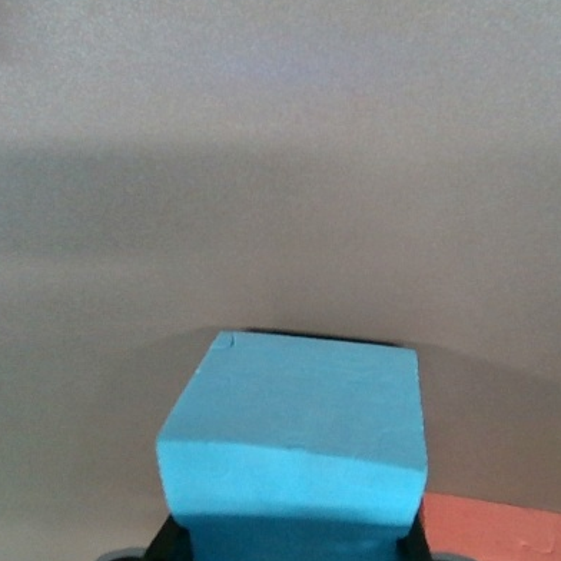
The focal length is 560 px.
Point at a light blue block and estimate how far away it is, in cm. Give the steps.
Pixel: (291, 447)
Endpoints: (160, 471), (419, 498)
Size in the image = √((419 - 160)² + (498 - 471)²) = 260 px
Actual size ≈ 5.9 cm
Distance = focal length × actual size / size in the image = 560 × 5.9 / 260 = 12.7 cm
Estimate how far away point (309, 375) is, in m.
0.152
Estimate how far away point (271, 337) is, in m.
0.174
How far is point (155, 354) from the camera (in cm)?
19.0
